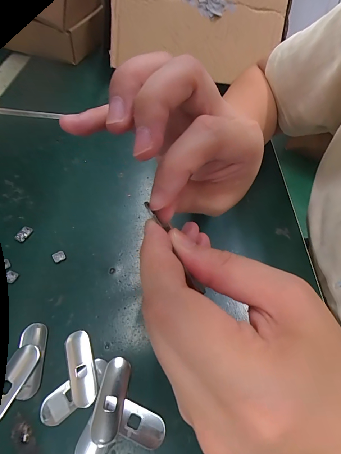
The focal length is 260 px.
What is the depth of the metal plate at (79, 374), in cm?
19.0
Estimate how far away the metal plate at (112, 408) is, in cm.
17.9
